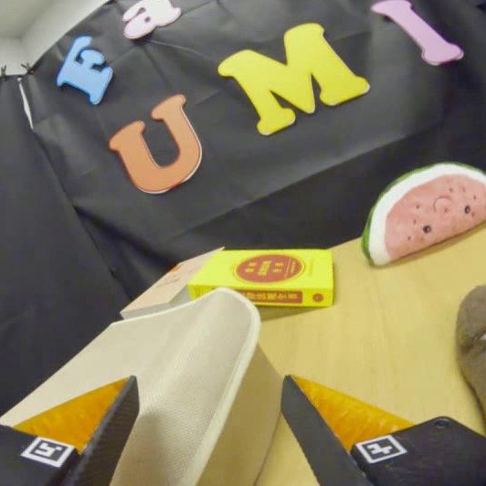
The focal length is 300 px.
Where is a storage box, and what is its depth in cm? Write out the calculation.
Pixel: (277, 276)
Edges: (192, 278), (332, 278)
Span in pixels = 332 - 192 = 140 px
Actual span ≈ 25.4 cm
Depth = focal length * actual span / span in pixels = 300 * 25.4 / 140 = 54.4 cm
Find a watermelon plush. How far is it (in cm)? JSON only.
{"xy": [448, 195], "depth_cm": 39.2}
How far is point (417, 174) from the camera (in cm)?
43.6
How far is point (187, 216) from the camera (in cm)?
93.5
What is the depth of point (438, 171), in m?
0.406
